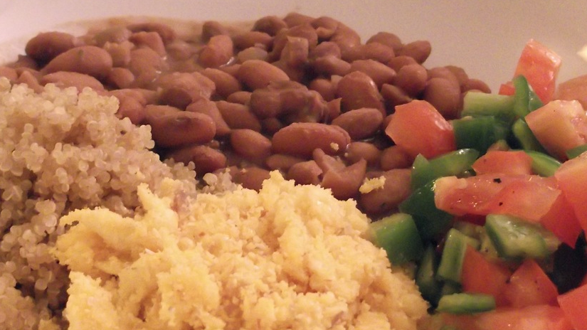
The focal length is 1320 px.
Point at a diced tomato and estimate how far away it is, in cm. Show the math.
Position in the image: (496, 195)
Endpoints: (434, 195), (558, 195)
Size in pixels = 558 − 434 = 124 px
Actual size ≈ 2.9 cm
Depth = focal length × actual size ÷ size in pixels = 1320 × 2.9 ÷ 124 = 30.9 cm
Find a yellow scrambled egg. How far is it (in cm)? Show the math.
Position in the image: (242, 287)
Endpoints: (59, 257), (425, 312)
Size in pixels = √((425 − 59)² + (312 − 257)²) = 370 px
Actual size ≈ 8.1 cm
Depth = focal length × actual size ÷ size in pixels = 1320 × 8.1 ÷ 370 = 28.9 cm
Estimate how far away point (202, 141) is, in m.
0.360
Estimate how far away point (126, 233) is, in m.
0.300
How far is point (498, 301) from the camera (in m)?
0.300
